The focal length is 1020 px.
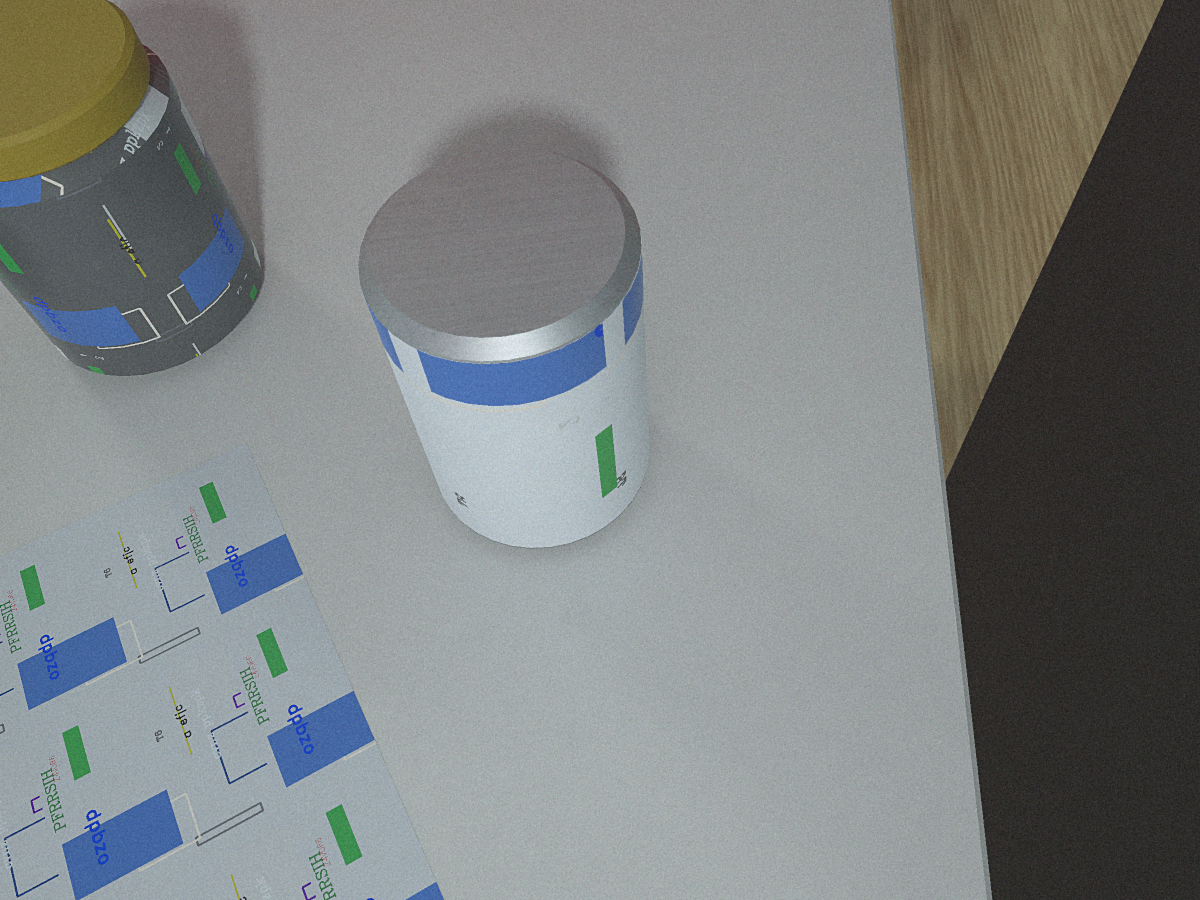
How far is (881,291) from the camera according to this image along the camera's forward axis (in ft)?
1.264

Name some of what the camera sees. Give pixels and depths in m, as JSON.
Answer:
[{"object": "can", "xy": [517, 339], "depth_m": 0.245}]

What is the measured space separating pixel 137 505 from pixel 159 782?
0.326ft

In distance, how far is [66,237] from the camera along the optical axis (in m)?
0.318

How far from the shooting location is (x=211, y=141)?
45.3 cm

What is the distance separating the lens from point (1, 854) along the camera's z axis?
11.61 inches

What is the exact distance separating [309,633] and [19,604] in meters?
0.100

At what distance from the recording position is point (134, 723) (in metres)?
0.313

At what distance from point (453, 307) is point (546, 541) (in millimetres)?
103

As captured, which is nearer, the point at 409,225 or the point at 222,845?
the point at 409,225

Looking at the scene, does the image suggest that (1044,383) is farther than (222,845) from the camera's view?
Yes

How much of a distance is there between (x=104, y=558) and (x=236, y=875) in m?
0.120

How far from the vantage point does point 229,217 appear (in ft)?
1.221

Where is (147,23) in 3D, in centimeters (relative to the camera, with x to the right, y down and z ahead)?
(-22.3, -21.0, 50.2)

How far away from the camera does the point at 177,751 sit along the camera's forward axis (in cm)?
30.8

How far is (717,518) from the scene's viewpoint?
13.33 inches

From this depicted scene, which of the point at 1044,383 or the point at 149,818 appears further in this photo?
the point at 1044,383

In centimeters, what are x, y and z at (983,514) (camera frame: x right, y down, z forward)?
(28.6, 4.8, 76.0)
